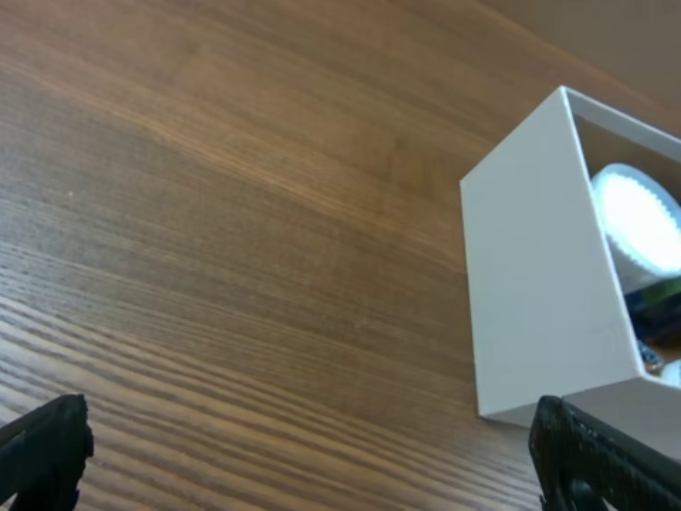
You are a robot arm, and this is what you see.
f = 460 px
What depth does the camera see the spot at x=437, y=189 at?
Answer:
14.1 in
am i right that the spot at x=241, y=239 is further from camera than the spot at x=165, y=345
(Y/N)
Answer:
Y
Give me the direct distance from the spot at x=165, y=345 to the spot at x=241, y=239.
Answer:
3.0 in
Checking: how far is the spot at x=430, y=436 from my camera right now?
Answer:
10.2 in
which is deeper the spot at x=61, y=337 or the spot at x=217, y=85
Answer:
the spot at x=217, y=85
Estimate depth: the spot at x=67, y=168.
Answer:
9.6 in
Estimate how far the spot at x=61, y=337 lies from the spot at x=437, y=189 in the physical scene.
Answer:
10.6 in
